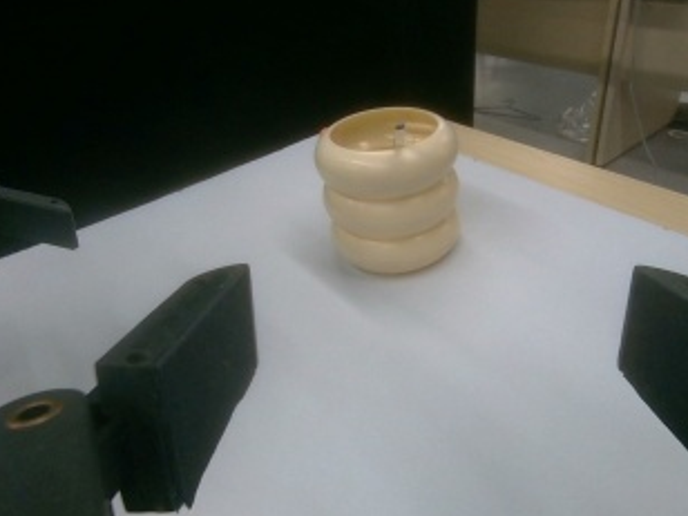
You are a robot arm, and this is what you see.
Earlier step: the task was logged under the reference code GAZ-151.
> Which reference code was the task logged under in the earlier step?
The task was logged under the reference code GAZ-151.
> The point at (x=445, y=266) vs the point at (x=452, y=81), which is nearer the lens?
point at (x=445, y=266)
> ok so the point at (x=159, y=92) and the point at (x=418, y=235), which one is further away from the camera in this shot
point at (x=159, y=92)
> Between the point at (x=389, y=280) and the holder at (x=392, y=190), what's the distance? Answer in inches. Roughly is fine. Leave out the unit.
3
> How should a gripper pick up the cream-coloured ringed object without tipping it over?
Grip both sides gently, lift straight up.
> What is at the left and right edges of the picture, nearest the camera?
They are the dark fingers of a gripper.
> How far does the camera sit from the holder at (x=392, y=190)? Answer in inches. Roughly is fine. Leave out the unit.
13
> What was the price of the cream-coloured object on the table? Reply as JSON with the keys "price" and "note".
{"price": null, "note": "The price can't be told from the photo."}
